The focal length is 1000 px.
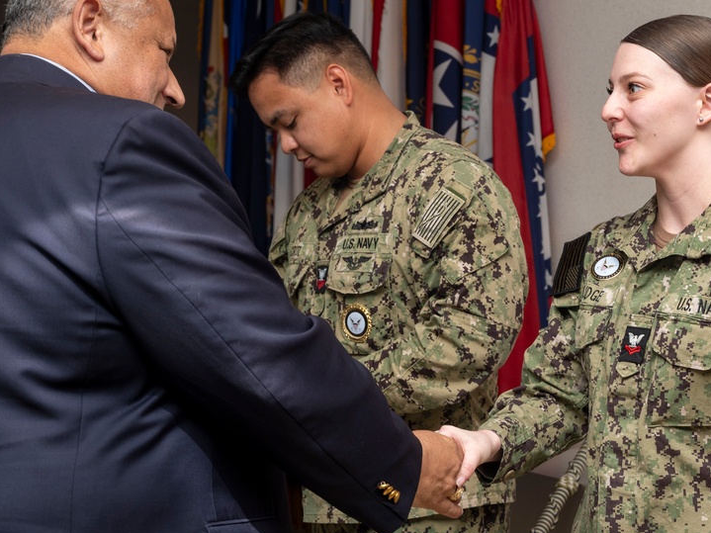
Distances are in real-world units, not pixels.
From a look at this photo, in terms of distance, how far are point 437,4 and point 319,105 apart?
1.16 m

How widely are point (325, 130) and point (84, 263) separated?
1.16 meters

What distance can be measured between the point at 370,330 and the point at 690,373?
77 centimetres

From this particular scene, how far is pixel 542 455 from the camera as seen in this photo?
5.84 feet

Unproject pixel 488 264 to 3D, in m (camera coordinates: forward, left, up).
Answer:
(2.05, -0.27, 0.00)

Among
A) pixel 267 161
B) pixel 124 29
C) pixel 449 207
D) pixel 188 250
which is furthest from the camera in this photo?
pixel 267 161

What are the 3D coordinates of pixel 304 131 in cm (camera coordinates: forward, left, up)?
(229, 12, 31)

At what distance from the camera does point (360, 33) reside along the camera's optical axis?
138 inches

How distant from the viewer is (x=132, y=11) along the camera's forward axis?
4.90ft

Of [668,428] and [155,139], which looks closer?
[155,139]

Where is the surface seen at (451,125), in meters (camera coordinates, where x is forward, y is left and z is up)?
(3.24, -0.31, 0.46)

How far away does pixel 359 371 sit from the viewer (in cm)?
137

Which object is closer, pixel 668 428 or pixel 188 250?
pixel 188 250

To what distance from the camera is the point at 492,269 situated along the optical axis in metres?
2.05

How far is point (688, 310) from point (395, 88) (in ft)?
6.63

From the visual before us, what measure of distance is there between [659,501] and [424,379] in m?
0.56

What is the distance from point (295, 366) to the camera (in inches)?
49.5

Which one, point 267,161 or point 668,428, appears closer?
point 668,428

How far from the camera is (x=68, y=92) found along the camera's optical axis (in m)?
1.31

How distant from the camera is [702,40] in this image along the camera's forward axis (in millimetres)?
1620

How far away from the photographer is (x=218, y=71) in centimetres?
440

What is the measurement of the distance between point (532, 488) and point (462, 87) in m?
1.29

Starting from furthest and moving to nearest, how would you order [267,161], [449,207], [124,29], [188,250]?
[267,161]
[449,207]
[124,29]
[188,250]
